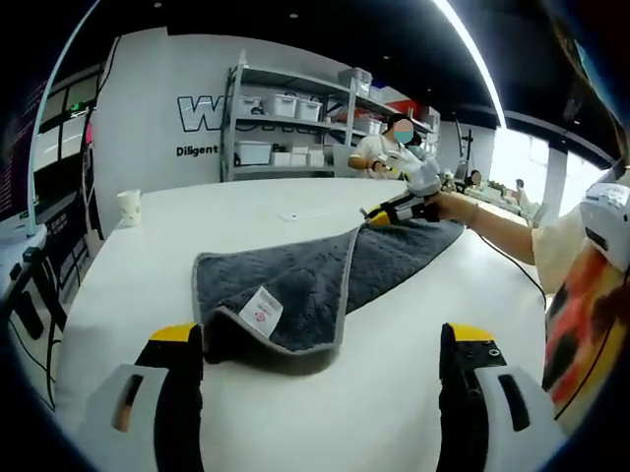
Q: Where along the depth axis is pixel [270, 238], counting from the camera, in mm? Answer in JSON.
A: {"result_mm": 390}
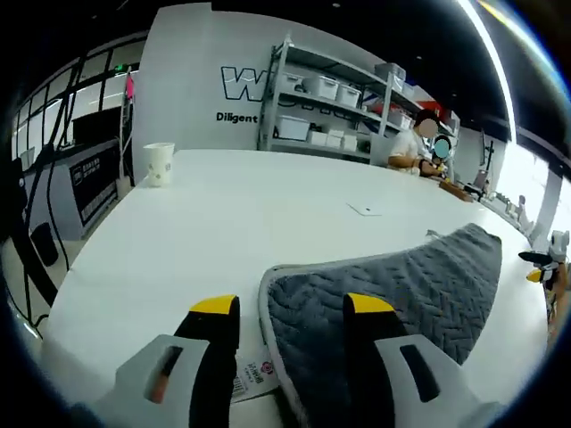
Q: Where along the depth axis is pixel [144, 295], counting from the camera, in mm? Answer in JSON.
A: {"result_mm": 118}
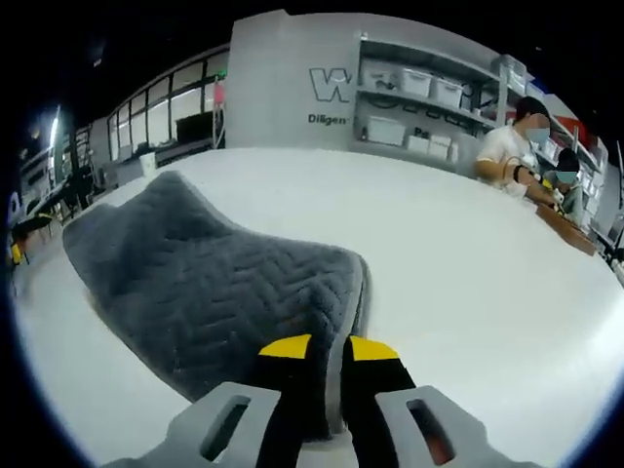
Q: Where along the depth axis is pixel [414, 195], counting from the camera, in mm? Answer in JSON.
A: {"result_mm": 410}
